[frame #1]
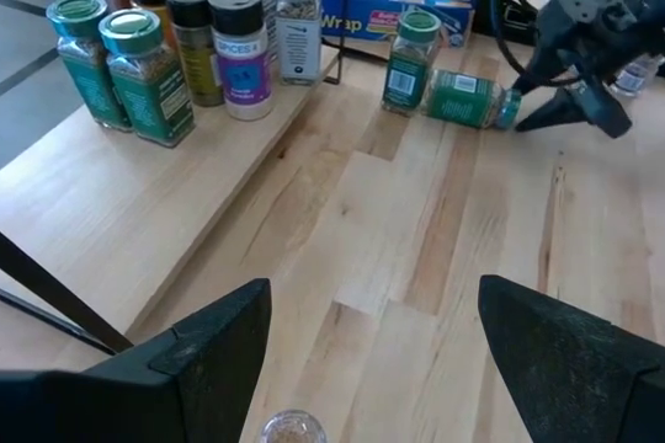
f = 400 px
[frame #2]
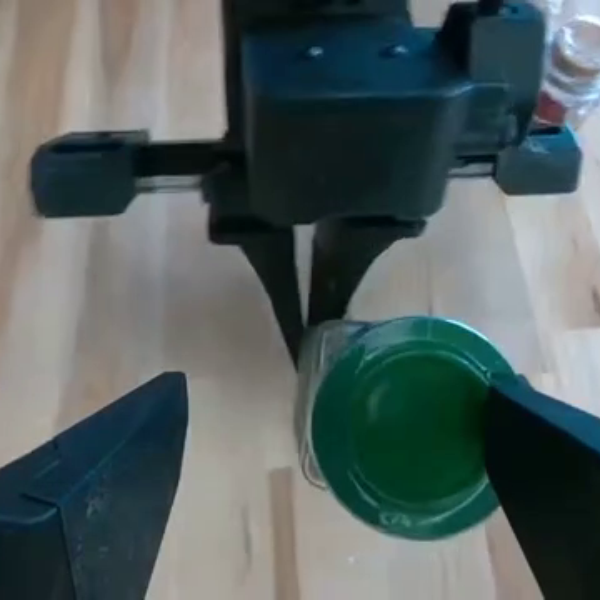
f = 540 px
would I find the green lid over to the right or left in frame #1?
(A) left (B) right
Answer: (A)
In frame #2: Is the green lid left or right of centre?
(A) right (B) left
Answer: (A)
